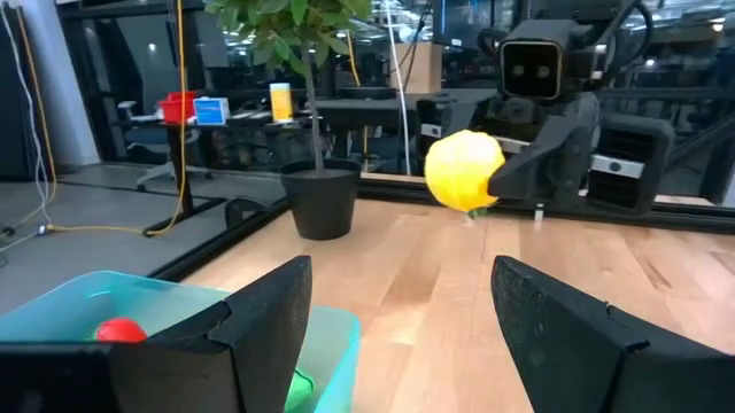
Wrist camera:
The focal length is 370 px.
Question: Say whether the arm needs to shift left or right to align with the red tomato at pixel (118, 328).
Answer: Left, I think.

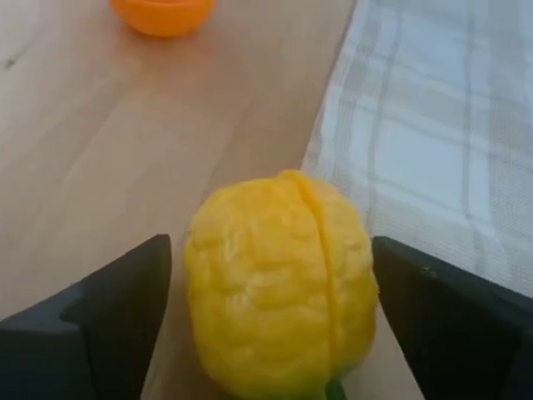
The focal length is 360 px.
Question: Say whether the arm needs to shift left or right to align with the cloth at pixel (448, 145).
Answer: Right, I think.

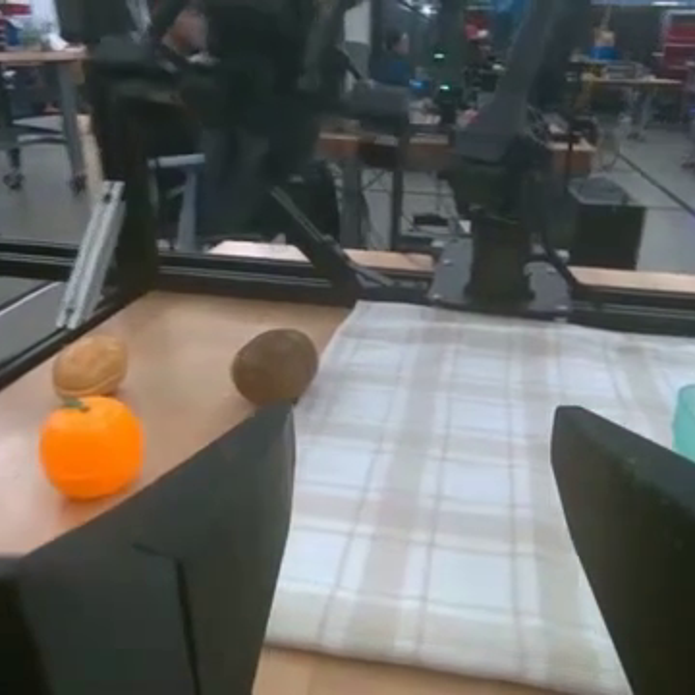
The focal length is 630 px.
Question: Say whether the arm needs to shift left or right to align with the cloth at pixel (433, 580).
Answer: Right, I think.

